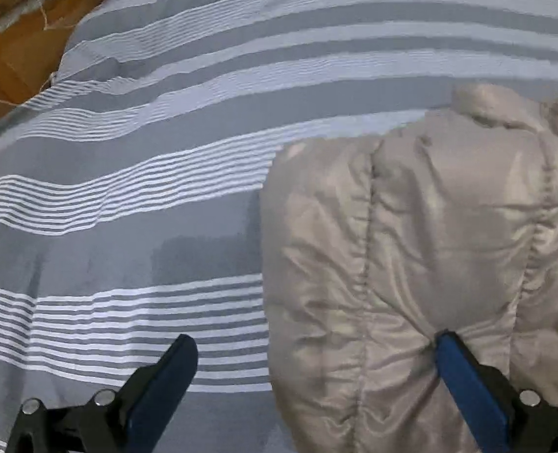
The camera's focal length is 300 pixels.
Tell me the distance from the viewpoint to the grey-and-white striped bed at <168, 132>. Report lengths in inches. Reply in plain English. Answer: The camera depth at the grey-and-white striped bed at <168, 132> is 14.9 inches.
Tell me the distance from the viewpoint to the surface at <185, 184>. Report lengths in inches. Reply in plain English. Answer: The camera depth at the surface at <185, 184> is 12.1 inches.
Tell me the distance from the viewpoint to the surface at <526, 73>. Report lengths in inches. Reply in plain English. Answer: The camera depth at the surface at <526, 73> is 13.0 inches.
